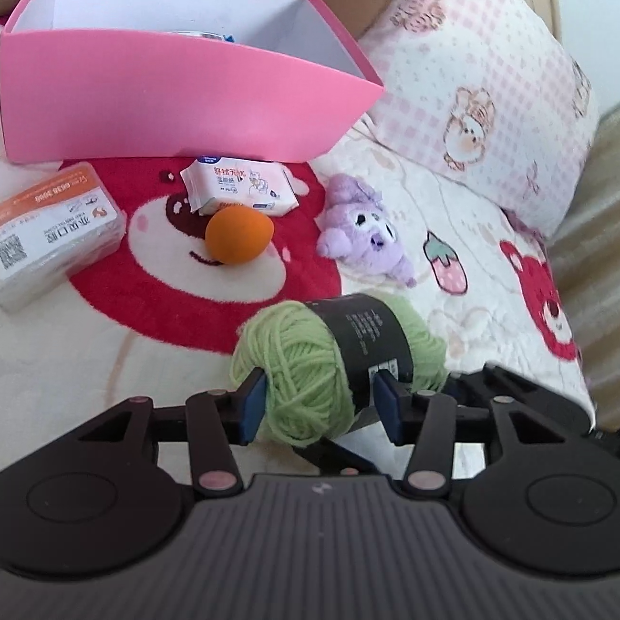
With the pink box at <102, 78> as the reference, is the orange ball to its left or right in the image?
Right.
If you start at the pink box at <102, 78> and move toward the orange ball in the picture, do you go down or up?
Down.
In the robot's view, is the orange ball wider than 0.08m?
No.
